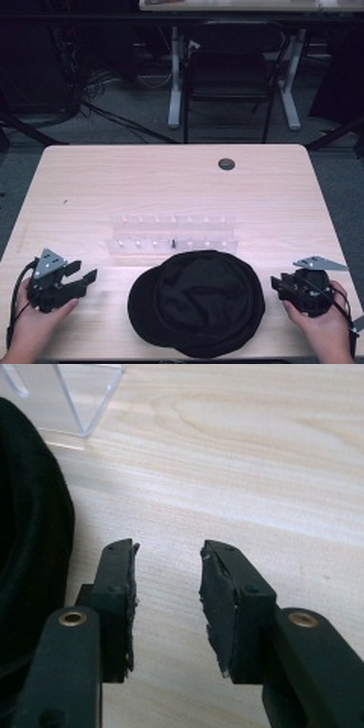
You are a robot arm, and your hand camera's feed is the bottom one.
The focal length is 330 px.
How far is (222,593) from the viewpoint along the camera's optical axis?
0.085 m

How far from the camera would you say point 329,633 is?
0.070 meters

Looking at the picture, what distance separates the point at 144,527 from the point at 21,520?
0.063 m

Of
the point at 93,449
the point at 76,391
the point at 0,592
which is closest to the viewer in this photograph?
the point at 0,592

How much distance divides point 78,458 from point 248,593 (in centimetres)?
14.7

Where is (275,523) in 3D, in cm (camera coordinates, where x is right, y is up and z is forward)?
(4.3, 1.0, 16.3)

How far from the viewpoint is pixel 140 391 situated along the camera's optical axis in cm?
20.7

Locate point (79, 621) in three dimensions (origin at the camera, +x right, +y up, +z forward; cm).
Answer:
(-2.2, -1.6, 6.8)

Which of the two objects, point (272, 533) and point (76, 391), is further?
point (76, 391)

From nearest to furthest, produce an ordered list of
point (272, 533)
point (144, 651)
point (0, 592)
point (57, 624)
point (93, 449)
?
point (57, 624) → point (0, 592) → point (144, 651) → point (272, 533) → point (93, 449)

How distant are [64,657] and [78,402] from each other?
0.190m

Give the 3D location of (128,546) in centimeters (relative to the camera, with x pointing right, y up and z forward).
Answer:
(-1.6, 0.0, 9.3)

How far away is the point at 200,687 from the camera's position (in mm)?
133

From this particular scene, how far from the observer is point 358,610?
0.145 meters

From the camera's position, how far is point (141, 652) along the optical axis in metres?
0.139

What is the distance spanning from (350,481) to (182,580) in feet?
0.315

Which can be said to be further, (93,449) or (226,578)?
(93,449)

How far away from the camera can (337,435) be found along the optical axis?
18.4cm

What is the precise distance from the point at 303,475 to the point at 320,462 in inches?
0.48

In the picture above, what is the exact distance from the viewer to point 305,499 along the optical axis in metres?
0.168

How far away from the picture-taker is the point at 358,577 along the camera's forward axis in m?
0.151

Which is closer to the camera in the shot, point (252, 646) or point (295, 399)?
point (252, 646)

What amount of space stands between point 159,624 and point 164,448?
0.099 metres
